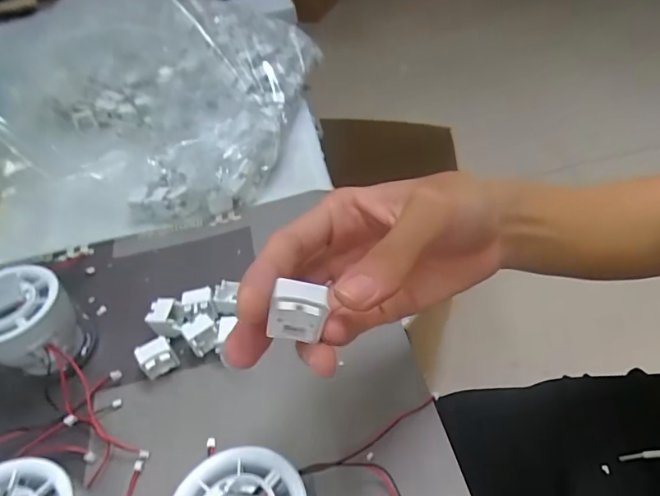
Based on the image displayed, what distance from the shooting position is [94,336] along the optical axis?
0.335 meters

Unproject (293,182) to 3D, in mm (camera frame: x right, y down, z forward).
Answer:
(-31, -58, 425)

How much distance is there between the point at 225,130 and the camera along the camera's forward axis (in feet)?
1.428

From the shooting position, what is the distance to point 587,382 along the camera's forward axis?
484 mm

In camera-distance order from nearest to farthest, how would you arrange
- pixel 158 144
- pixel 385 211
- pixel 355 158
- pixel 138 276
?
pixel 385 211, pixel 138 276, pixel 158 144, pixel 355 158

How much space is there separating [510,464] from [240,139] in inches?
15.72

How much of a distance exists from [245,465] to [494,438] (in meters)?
0.346

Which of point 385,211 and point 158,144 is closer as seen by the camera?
point 385,211

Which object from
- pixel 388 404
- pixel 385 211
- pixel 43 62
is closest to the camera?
pixel 385 211

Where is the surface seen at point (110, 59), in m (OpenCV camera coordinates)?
(-0.233, -0.200, 0.542)

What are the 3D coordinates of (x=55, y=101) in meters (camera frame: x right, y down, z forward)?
(-0.288, -0.153, 0.536)

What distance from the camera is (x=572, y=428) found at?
0.428 meters

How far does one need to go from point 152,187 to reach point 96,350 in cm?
15.5

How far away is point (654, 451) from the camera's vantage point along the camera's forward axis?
0.356 meters

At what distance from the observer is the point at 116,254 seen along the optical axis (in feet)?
1.273

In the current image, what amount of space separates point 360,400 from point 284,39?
1.444 ft

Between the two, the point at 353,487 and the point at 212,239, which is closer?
the point at 353,487

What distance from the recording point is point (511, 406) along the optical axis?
1.623 feet

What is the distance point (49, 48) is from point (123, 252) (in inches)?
11.05

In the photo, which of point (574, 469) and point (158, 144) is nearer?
point (574, 469)

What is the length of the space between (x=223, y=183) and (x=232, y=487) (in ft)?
0.872

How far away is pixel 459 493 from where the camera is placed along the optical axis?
0.226 metres

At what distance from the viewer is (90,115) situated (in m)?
0.536
